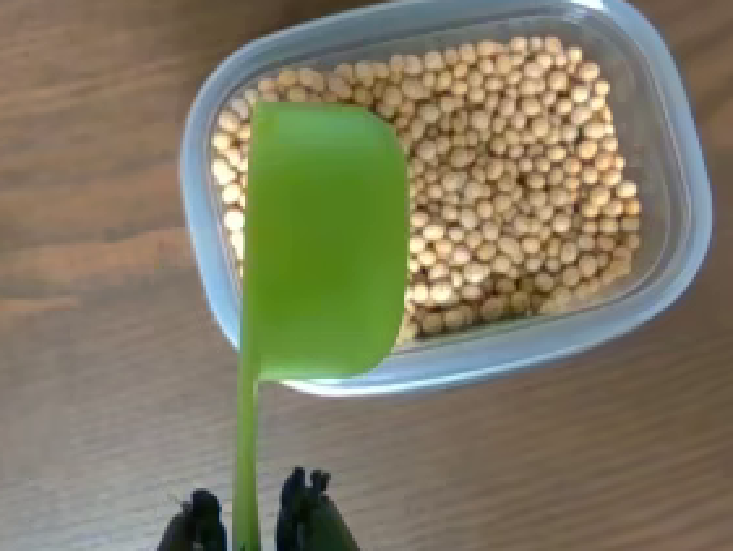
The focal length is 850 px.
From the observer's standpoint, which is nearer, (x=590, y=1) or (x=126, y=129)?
(x=590, y=1)

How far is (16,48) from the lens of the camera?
1.064 feet

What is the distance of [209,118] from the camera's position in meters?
0.262

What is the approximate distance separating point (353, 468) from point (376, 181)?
22.9cm

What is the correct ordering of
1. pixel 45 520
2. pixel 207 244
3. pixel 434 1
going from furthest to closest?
1. pixel 45 520
2. pixel 434 1
3. pixel 207 244

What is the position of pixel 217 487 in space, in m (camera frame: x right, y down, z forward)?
(-0.057, 0.080, 0.318)

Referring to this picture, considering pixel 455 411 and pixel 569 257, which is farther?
pixel 455 411

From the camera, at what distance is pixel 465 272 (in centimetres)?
29.1

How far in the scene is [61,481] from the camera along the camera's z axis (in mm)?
309

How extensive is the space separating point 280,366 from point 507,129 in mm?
208

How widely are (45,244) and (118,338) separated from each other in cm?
4.7

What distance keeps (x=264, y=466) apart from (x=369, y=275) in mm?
225

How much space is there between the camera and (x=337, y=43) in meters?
0.277

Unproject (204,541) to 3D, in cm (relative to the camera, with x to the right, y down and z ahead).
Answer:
(-1.7, 2.8, 8.7)

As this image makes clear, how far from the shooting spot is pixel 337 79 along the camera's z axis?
281 mm

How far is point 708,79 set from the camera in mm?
366

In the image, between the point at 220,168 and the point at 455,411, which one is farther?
the point at 455,411

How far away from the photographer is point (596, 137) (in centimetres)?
30.0

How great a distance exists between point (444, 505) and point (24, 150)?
21.4cm

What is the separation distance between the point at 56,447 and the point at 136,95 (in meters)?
0.142

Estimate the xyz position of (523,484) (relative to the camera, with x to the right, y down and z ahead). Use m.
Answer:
(0.058, 0.080, 0.336)

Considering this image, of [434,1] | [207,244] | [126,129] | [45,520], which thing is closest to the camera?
[207,244]

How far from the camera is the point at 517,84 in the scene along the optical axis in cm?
29.9
